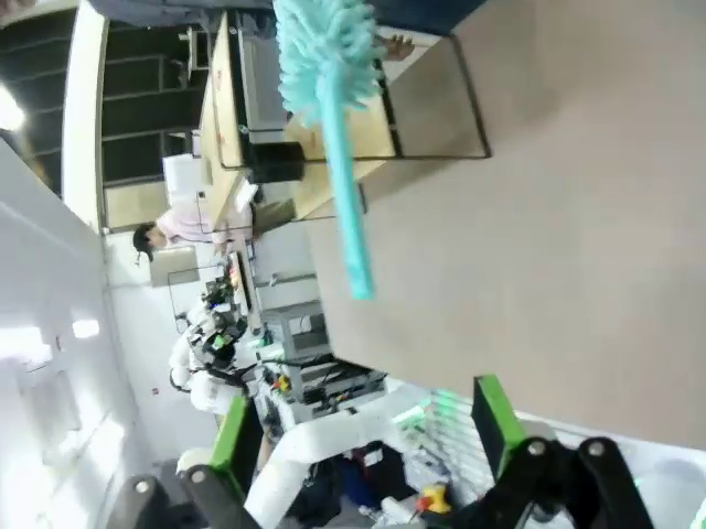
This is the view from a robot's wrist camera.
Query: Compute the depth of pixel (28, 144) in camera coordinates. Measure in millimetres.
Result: 4006 mm
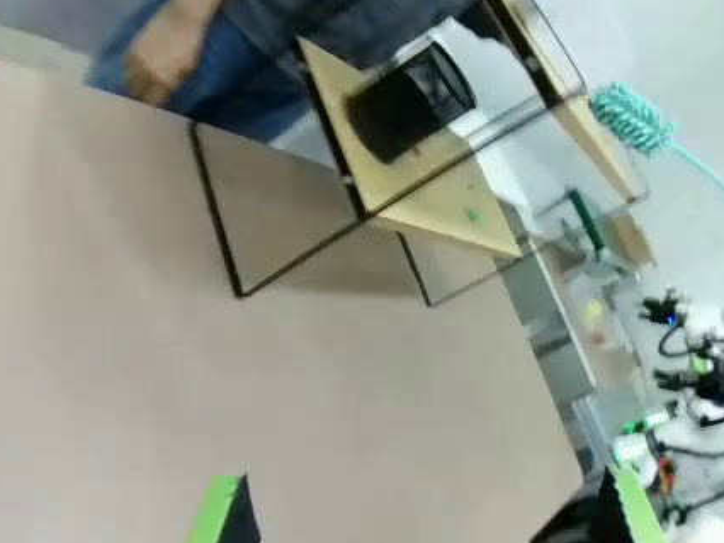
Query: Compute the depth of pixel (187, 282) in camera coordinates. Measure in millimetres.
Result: 555 mm
